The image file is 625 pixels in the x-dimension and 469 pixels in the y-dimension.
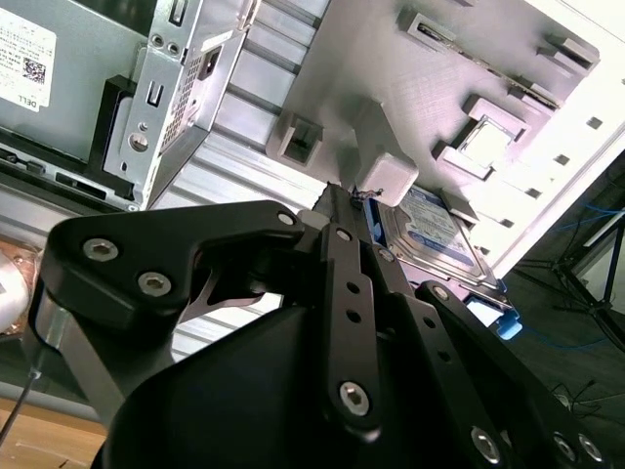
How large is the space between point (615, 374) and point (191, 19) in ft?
7.50

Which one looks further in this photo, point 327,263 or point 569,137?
point 569,137

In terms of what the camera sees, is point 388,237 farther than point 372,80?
No

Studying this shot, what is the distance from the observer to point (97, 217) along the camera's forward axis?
0.08 m

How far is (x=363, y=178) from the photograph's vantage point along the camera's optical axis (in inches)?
9.03

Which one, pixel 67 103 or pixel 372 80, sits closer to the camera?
pixel 67 103

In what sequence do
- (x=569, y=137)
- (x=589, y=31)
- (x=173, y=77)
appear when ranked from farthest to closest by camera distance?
(x=569, y=137) > (x=589, y=31) > (x=173, y=77)

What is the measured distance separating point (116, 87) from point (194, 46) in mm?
42

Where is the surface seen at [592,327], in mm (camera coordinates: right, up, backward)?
(1181, -401, -1604)

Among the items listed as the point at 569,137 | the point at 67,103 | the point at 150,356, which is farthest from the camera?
the point at 569,137

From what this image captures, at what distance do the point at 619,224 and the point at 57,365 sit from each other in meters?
1.47

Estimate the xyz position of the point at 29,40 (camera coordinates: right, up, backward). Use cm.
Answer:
(-13.2, 9.0, -17.9)

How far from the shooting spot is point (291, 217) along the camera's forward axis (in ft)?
0.39

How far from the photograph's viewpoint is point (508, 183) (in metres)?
0.38

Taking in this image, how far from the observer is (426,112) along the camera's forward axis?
34.2 cm

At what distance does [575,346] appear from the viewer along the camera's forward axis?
1661 millimetres

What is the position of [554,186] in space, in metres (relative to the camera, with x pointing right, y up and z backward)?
(0.244, 0.046, -0.384)

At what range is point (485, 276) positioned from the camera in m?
0.28

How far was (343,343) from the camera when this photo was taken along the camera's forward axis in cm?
7.4

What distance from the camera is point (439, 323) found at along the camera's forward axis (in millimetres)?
96

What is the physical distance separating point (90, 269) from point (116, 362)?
17mm

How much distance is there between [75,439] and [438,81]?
39.97 inches
